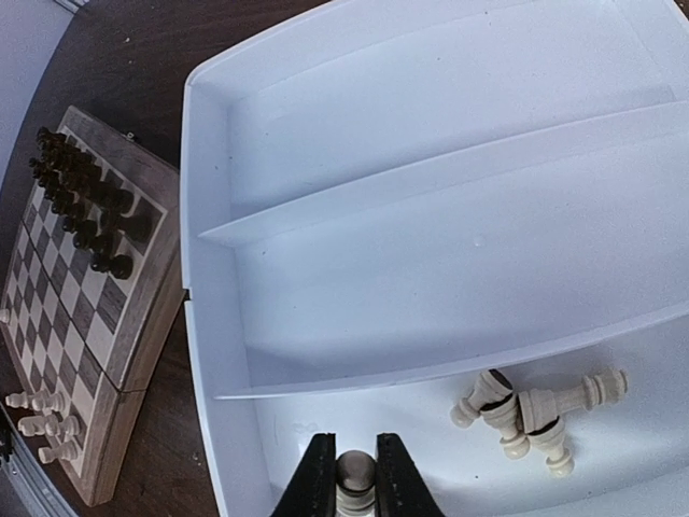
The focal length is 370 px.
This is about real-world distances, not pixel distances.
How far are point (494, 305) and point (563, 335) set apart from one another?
34mm

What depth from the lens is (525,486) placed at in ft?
0.413

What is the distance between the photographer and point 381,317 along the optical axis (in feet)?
0.541

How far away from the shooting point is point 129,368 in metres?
0.196

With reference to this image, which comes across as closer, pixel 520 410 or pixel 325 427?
pixel 520 410

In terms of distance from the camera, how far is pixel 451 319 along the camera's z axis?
6.03 inches

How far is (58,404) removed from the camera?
21.6 centimetres

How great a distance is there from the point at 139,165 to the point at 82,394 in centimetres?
17.7

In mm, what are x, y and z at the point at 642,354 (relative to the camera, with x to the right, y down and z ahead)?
(126, 43, 118)

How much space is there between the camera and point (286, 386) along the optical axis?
17.2 centimetres

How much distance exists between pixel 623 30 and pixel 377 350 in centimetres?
22.1

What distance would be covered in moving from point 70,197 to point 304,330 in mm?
244

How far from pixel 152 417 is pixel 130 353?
5.5 cm

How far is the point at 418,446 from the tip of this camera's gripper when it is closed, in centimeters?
7.0

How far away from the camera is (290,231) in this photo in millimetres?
189

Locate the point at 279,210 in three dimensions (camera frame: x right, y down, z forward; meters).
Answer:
(-0.032, -0.020, 0.163)

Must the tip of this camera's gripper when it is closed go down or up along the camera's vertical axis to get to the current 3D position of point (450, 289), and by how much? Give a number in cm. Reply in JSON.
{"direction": "up", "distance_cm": 4.0}

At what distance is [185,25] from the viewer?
27.6 cm

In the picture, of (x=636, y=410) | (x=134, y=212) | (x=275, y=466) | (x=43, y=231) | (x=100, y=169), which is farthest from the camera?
(x=43, y=231)

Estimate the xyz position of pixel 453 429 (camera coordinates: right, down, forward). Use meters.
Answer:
(0.046, 0.076, 0.144)

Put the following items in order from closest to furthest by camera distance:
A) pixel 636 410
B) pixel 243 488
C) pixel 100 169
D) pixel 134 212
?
1. pixel 636 410
2. pixel 243 488
3. pixel 134 212
4. pixel 100 169

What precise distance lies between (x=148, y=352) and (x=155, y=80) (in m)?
0.236

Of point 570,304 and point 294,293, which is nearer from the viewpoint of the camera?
point 570,304

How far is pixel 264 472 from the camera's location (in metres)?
0.169

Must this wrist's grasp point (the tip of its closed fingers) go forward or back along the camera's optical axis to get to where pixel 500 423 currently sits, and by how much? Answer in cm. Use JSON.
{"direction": "forward", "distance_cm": 3.6}

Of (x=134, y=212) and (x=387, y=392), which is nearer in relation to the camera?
(x=387, y=392)

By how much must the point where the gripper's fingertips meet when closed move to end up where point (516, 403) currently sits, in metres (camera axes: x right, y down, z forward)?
(0.065, 0.005, 0.036)
